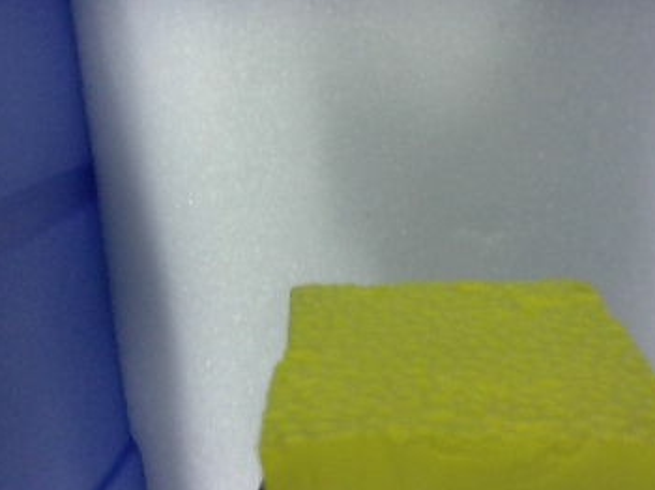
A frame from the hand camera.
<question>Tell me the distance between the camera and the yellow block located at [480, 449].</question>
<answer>11.4 cm</answer>
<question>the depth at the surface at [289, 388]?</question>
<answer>12.8 cm</answer>
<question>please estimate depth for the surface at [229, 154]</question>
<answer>23.0 cm</answer>
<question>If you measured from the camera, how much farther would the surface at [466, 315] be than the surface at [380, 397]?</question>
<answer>2.2 cm</answer>
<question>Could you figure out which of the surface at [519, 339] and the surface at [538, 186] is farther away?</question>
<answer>The surface at [538, 186]</answer>
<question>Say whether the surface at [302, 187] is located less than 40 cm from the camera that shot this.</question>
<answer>Yes</answer>
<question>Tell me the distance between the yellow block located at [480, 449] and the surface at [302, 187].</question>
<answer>12.7 cm</answer>
